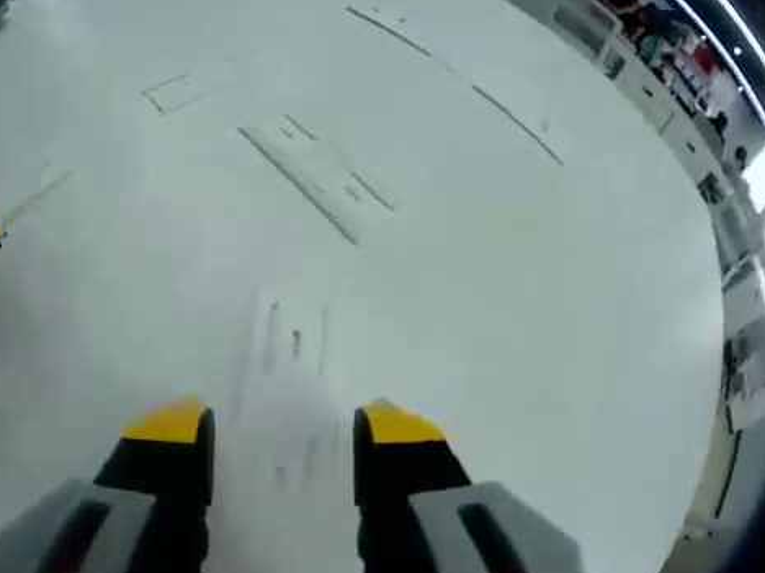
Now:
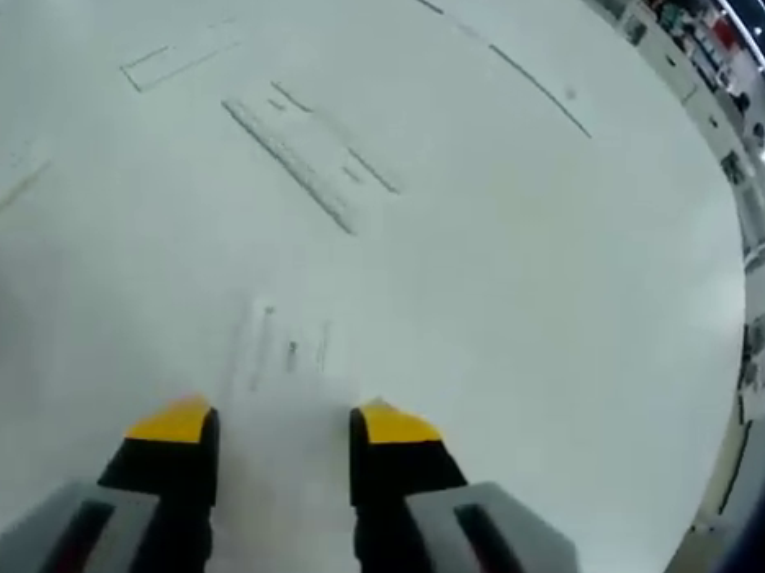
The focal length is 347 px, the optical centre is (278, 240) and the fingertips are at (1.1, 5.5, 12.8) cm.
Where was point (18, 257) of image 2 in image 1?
[33, 261]
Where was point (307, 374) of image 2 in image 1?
[310, 375]
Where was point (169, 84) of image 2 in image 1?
[188, 108]
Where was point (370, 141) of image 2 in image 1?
[370, 166]
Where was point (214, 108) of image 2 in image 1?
[231, 133]
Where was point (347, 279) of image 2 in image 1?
[351, 283]
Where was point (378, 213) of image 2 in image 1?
[377, 228]
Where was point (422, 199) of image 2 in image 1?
[417, 217]
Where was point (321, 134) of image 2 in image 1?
[326, 159]
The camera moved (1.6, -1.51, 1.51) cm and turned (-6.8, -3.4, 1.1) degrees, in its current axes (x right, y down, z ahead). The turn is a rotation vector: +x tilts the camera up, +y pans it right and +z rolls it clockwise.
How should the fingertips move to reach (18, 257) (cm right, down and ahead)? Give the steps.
Match in image 1: (33, 261)
Lens distortion: too large to triangulate
Depth by eye ≈ 14.4 cm
Right of the camera ≈ -13.6 cm
Down from the camera ≈ 0.8 cm
Offset = (right, down, depth) - fingertips = (-13.6, 0.8, 14.4) - (1.1, 5.5, 12.8) = (-14.7, -4.7, 1.6) cm
Is that point where the fingertips would close? no
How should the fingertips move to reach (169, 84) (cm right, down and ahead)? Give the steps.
Match in image 1: (188, 108)
Lens distortion: too large to triangulate
Depth by eye ≈ 18.8 cm
Right of the camera ≈ -6.6 cm
Down from the camera ≈ -9.6 cm
Offset = (right, down, depth) - fingertips = (-6.6, -9.6, 18.8) - (1.1, 5.5, 12.8) = (-7.7, -15.1, 6.0) cm
Is that point where the fingertips would close? no
